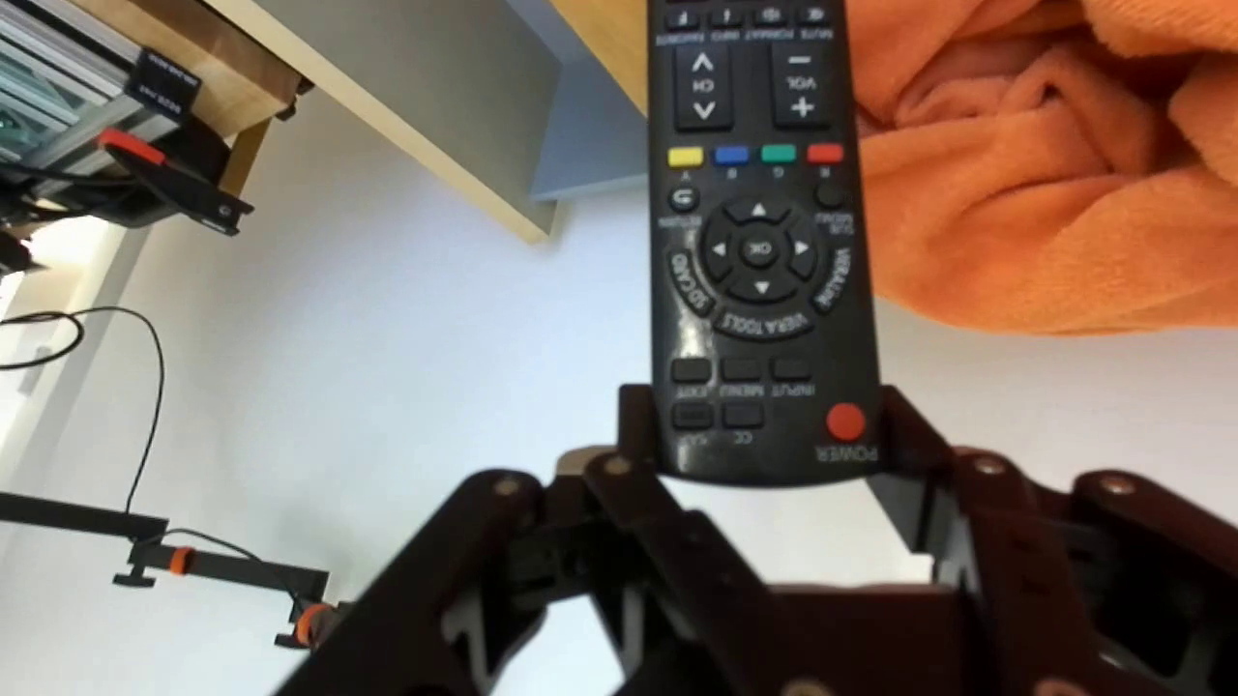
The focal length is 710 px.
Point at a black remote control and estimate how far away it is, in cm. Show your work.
Position in the image: (767, 380)
Edges: (651, 244), (864, 239)
Apparent size = sqrt((864 - 651)**2 + (244 - 239)**2) = 213 px
True size ~ 4.6 cm
Distance = focal length * true size / apparent size = 710 * 4.6 / 213 = 15.3 cm
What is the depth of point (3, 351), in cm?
114.3
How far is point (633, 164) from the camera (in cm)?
60.2
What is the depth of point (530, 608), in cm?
11.8
